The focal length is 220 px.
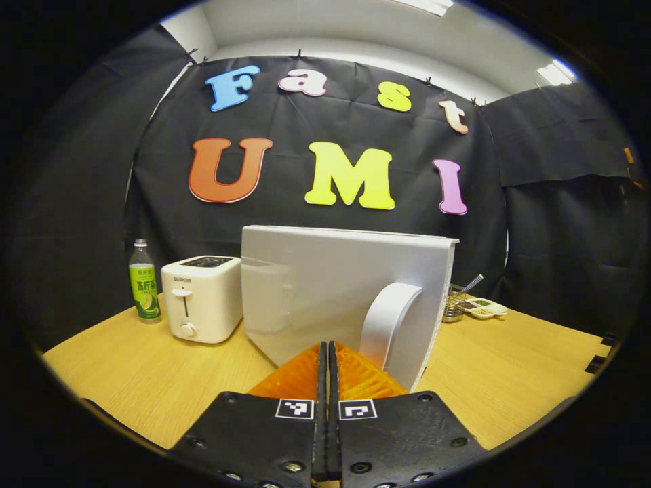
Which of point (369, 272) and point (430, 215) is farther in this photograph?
point (430, 215)

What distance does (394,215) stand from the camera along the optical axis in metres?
0.790

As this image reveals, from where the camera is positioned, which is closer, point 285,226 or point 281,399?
point 281,399

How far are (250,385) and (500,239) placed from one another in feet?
3.864

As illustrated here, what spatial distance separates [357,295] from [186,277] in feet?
0.917

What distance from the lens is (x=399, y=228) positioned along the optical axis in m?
0.784

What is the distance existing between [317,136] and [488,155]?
0.908m

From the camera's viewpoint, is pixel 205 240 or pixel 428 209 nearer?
pixel 205 240

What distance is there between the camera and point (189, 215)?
63.7 centimetres

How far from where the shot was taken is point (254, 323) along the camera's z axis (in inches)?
12.12

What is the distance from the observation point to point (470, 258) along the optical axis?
0.810m

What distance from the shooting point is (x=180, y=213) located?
0.627m

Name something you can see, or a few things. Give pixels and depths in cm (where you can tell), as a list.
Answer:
- curved white handle (386,324)
- green bottle (144,282)
- white toaster (201,296): 30.0 cm

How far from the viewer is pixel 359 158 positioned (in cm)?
77.4

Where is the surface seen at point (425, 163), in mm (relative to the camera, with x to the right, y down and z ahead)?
(425, -399, 802)

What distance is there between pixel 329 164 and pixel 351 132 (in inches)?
7.91

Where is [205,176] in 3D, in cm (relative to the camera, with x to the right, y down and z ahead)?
(-42.6, -27.1, 64.8)

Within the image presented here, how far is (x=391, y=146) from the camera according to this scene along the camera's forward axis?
800mm
